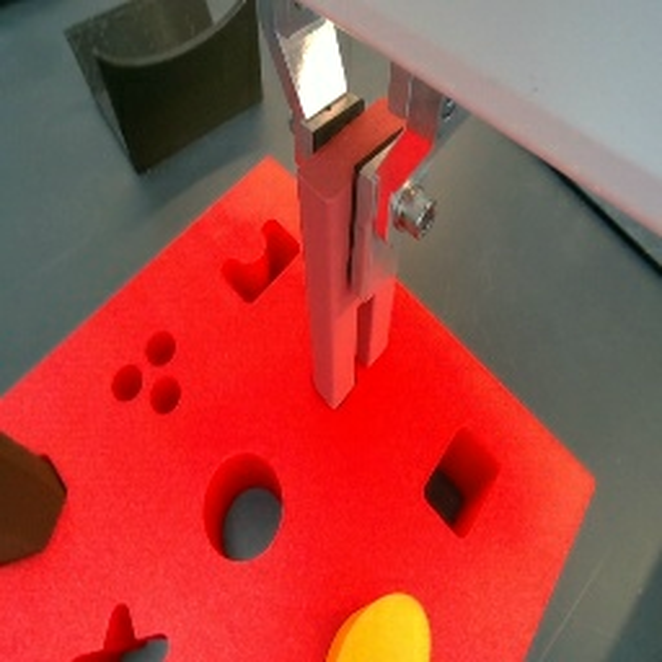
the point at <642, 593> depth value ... 8.7 in
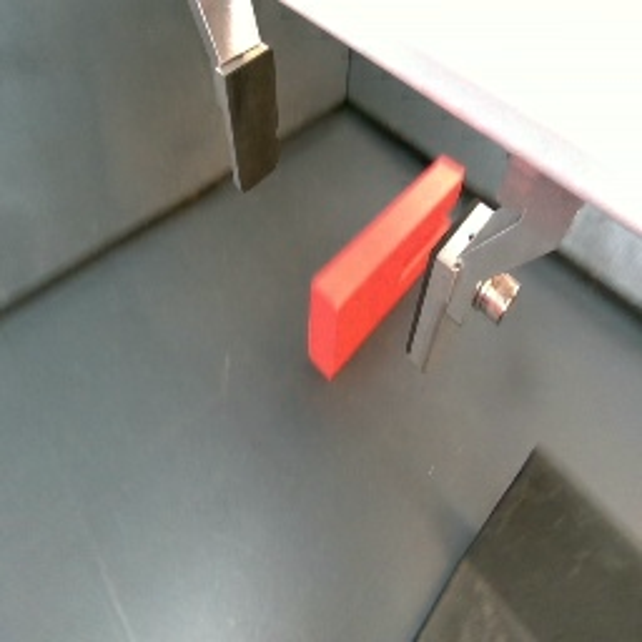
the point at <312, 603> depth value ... 5.6 in
